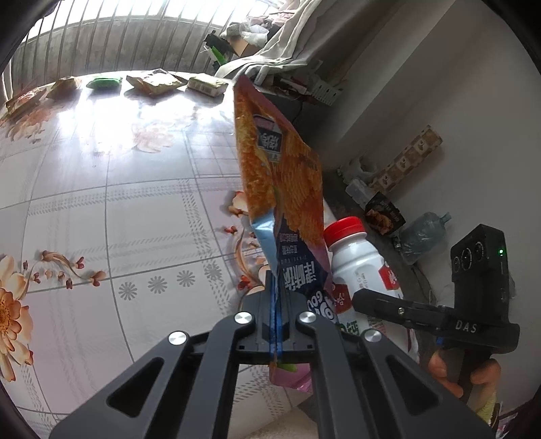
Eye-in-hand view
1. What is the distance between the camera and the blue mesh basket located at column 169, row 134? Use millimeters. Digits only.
Not in frame
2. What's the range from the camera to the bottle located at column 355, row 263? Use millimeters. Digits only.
163
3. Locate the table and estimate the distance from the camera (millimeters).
column 101, row 203, 146 mm
